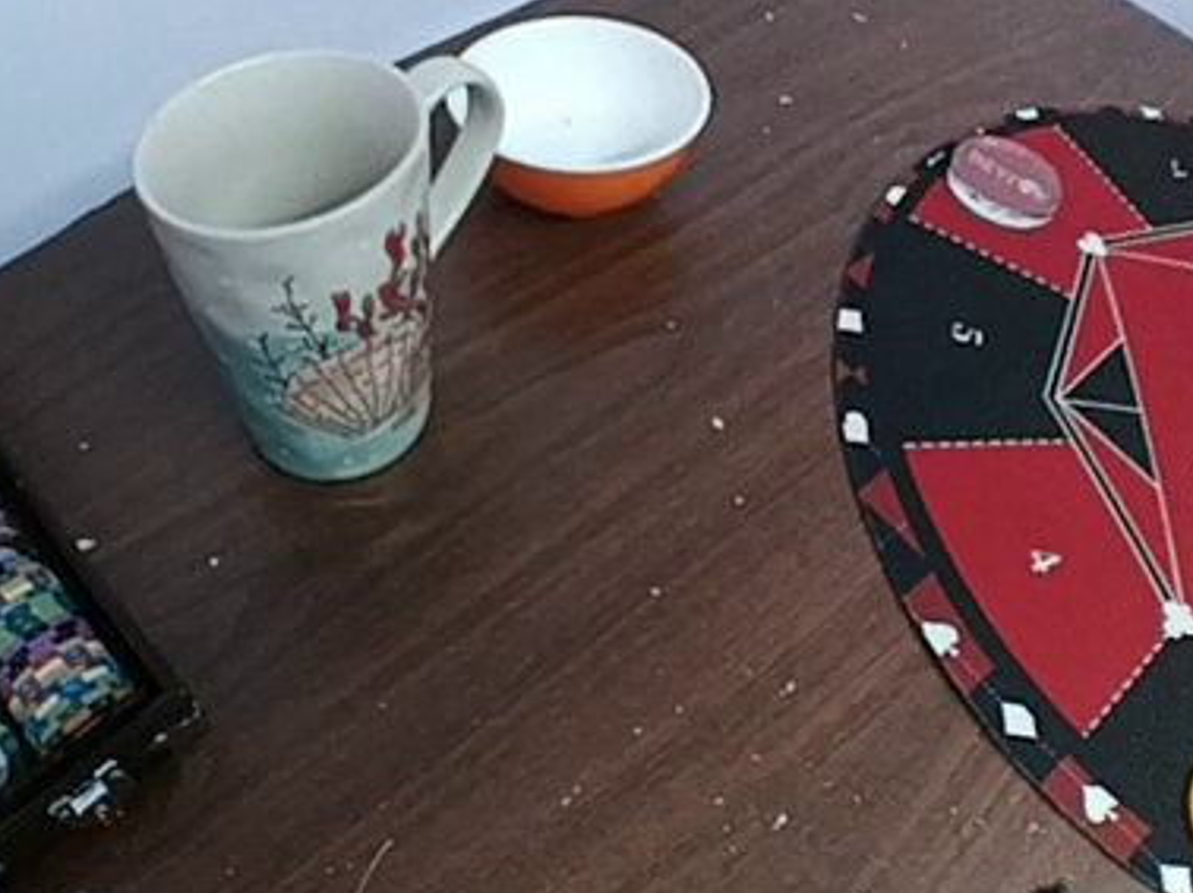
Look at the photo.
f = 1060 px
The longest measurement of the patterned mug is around 132 millimetres.
